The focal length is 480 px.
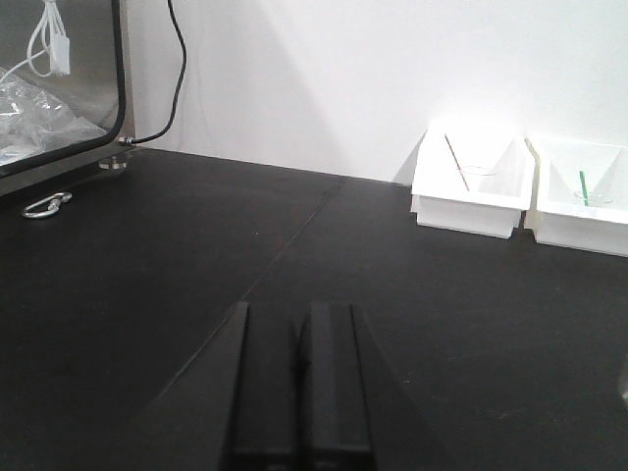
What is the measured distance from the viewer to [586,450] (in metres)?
0.331

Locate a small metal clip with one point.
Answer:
[44,205]

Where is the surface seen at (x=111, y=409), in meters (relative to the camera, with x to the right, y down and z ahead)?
(-0.134, 0.137, 0.341)

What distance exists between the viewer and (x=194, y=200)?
0.758m

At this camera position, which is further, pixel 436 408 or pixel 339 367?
pixel 436 408

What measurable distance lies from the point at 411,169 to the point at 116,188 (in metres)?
0.520

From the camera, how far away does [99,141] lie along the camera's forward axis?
2.656 feet

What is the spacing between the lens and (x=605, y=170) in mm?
798

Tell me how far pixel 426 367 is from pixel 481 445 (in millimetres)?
83

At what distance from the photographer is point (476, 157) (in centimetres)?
85.1

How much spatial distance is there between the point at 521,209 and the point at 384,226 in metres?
0.183

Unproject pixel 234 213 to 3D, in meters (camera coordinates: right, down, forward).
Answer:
(-0.102, 0.000, 0.717)

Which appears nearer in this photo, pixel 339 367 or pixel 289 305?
pixel 339 367

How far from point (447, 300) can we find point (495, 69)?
0.478m

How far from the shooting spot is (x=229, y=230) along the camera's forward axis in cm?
65.5

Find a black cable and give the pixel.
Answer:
(184, 61)

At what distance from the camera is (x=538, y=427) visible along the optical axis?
349mm

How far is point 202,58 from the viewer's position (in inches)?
37.28
